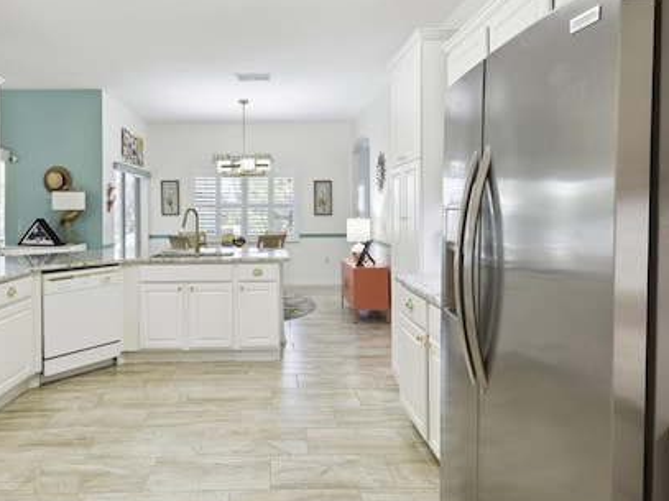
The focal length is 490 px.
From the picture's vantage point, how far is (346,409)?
3.27 metres

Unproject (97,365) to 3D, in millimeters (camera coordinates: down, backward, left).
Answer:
(938, -3875, 1946)

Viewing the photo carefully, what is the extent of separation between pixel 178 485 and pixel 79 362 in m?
1.84

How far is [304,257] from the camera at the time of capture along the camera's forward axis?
8458 mm

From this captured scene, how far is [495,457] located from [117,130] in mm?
6061

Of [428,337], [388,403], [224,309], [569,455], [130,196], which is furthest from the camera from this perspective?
[130,196]

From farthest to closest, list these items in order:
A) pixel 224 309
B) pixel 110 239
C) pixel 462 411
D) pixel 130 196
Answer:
pixel 130 196 > pixel 110 239 > pixel 224 309 > pixel 462 411

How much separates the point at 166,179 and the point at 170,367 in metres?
4.85

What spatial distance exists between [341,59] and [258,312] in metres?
2.54

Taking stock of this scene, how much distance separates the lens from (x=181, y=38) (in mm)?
3823

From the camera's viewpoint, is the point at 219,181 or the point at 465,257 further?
the point at 219,181

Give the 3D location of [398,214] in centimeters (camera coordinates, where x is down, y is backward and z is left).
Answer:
(-29, -376, -47)

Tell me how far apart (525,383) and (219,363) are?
129 inches

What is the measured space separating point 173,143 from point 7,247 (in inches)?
141

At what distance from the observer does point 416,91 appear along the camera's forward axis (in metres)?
3.28

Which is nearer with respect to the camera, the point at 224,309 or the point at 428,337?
the point at 428,337

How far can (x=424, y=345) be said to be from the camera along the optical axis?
8.51 ft

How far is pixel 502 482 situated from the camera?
4.62ft

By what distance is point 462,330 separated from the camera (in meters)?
1.48

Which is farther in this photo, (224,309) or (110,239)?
(110,239)

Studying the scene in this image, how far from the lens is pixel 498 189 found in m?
1.33

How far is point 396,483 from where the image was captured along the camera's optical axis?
8.03 ft

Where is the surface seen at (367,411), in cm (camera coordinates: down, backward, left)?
(102, -326, -19)
